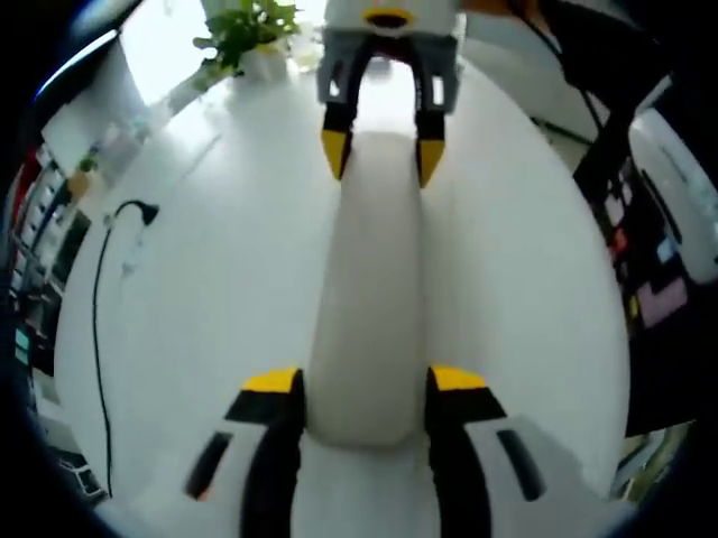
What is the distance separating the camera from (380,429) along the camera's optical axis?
8.2cm

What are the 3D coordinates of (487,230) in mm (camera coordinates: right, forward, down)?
(99, 172, -29)

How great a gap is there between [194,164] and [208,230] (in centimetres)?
20.4

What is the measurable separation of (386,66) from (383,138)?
0.492m

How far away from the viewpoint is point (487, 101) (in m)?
0.308

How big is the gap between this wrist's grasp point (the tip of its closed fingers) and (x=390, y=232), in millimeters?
71

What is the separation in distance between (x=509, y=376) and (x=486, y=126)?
31.2 cm

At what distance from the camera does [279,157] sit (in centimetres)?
25.1

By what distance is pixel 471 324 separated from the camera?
0.138 m

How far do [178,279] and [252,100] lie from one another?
0.488 m

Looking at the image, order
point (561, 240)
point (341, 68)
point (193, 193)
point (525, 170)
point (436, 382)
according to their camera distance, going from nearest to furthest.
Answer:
point (436, 382), point (341, 68), point (561, 240), point (525, 170), point (193, 193)

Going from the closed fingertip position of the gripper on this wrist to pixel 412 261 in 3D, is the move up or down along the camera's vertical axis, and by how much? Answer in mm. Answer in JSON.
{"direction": "up", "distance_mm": 53}

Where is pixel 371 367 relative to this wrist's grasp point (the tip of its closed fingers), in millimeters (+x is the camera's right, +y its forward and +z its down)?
(5, -29, -7)

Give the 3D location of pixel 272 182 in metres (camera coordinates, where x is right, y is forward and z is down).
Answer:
(-0.101, 0.227, -0.091)

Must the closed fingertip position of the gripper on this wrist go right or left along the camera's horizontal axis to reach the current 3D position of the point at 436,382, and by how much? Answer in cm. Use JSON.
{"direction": "right", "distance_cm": 3.3}

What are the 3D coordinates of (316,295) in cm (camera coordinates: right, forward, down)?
(-3.4, 16.0, 2.0)

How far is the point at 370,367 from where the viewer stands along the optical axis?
0.096 meters

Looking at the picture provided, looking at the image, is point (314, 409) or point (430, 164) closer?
point (314, 409)

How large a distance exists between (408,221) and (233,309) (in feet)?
0.470

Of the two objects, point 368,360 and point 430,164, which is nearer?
point 368,360

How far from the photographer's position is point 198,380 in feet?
0.436

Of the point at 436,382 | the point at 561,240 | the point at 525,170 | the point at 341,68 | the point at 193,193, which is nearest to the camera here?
the point at 436,382

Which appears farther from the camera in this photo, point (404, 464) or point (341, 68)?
point (341, 68)

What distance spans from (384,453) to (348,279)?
106 millimetres

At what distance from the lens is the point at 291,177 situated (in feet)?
0.742

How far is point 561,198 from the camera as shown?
0.183 metres

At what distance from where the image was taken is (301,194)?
0.211 m
